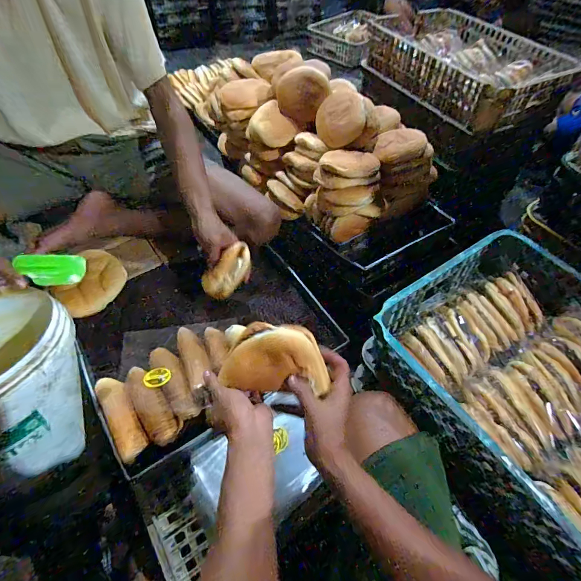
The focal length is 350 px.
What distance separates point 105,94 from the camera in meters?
0.737

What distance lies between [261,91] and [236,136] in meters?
0.150

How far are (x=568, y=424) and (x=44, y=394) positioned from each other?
0.884m

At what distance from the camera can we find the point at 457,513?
0.535 m

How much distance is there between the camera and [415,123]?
119.9cm

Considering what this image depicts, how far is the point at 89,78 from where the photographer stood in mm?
707

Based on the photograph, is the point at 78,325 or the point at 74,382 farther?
the point at 78,325

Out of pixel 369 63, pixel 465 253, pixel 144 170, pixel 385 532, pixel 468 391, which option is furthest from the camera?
pixel 369 63

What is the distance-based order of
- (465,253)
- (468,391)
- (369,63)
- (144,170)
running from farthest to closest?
(369,63), (144,170), (465,253), (468,391)

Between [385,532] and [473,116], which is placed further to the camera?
[473,116]

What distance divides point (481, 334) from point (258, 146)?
29.31 inches

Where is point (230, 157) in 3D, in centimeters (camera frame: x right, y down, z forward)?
(-19.7, -43.7, 115.6)

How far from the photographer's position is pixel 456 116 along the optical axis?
105.0 centimetres

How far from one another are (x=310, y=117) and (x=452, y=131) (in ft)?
1.511

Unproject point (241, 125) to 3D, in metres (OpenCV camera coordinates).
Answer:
(-0.147, -0.502, 1.064)

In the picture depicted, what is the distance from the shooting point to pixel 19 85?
68.6cm

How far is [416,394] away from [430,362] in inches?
2.94

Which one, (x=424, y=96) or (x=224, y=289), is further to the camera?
(x=424, y=96)

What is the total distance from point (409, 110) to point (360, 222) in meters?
0.598

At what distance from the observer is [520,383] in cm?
62.4

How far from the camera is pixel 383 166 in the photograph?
0.884 metres

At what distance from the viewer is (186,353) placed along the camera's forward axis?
665 millimetres

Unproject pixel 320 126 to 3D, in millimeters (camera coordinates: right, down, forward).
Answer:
(79, -431, 916)
